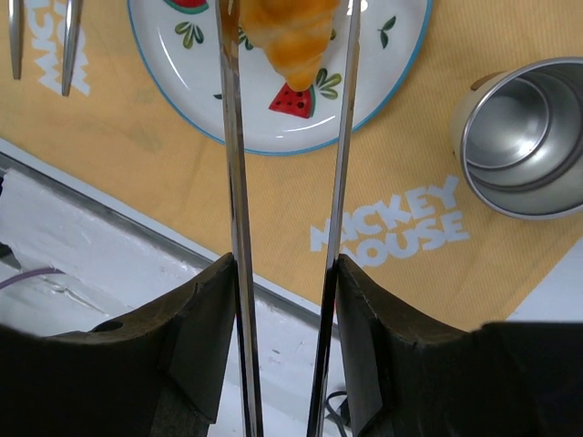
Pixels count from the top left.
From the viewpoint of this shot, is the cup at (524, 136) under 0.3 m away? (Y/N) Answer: Y
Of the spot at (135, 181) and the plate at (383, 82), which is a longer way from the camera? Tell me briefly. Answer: The spot at (135, 181) lies farther out.
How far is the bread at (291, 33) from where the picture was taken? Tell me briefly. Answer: Looks like 0.222 m.
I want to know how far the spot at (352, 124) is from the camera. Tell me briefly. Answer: Looks like 0.252 m.
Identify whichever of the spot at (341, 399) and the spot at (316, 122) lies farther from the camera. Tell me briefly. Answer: The spot at (341, 399) is the more distant one.
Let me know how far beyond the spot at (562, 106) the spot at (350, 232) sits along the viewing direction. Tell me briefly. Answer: 0.085 m behind.
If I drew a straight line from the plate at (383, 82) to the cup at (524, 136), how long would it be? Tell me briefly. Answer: Just about 0.102 m.
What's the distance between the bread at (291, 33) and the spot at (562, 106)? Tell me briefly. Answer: Looks like 0.170 m.
